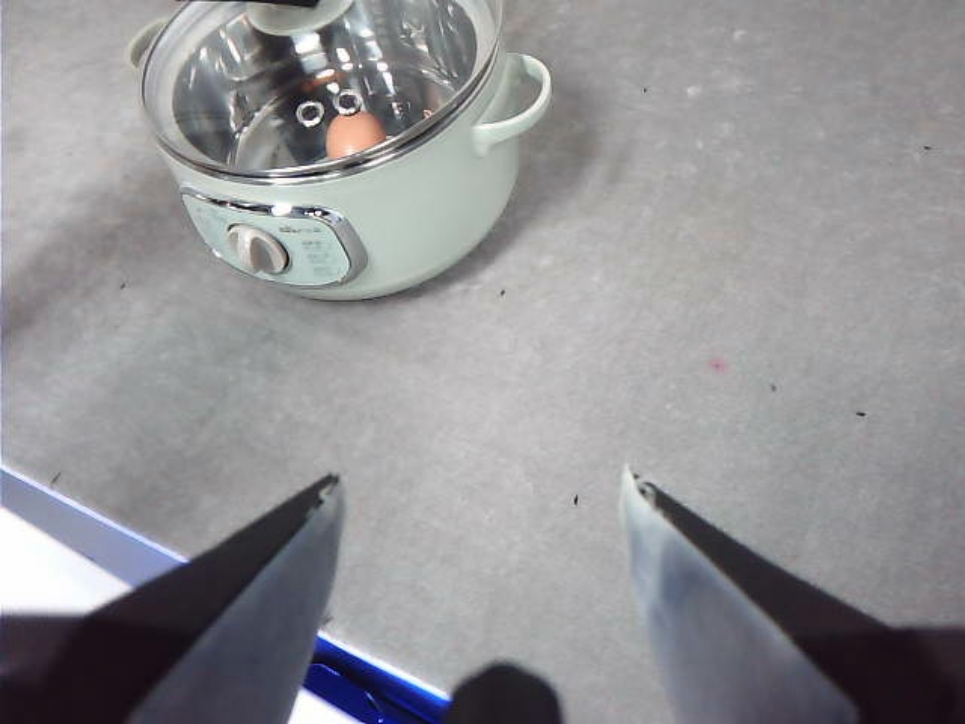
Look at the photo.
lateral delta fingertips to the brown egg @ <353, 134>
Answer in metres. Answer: 0.101 m to the left
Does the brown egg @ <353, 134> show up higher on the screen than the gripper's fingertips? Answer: yes
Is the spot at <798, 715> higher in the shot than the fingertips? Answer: no
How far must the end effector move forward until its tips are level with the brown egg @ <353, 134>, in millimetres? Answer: 411 mm
